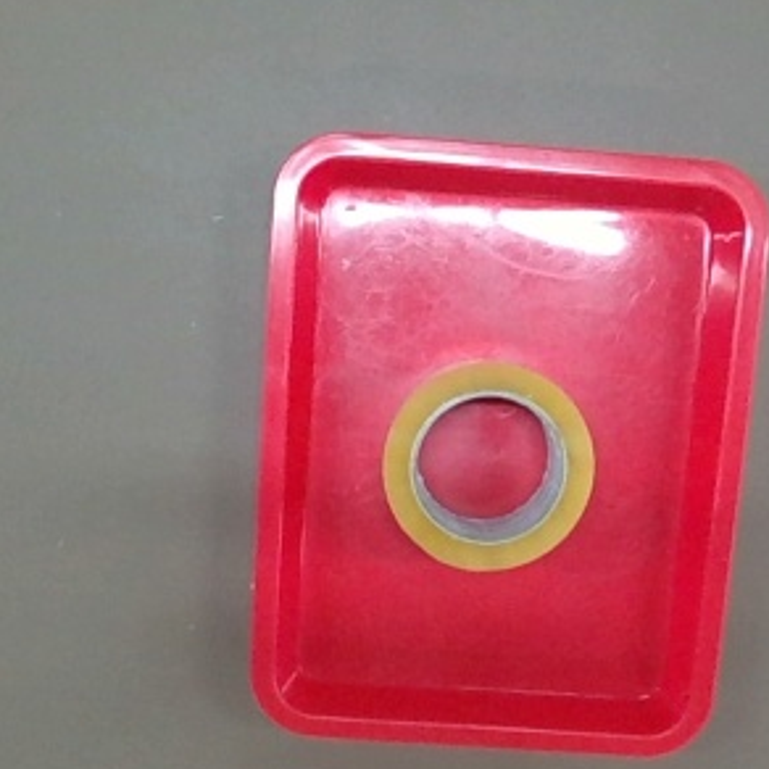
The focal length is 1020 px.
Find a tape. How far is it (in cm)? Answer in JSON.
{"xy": [506, 541], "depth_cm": 55.5}
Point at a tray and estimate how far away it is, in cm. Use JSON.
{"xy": [530, 283], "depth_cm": 56.9}
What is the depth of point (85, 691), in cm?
60.4
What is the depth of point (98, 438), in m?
0.58
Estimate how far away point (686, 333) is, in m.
0.57
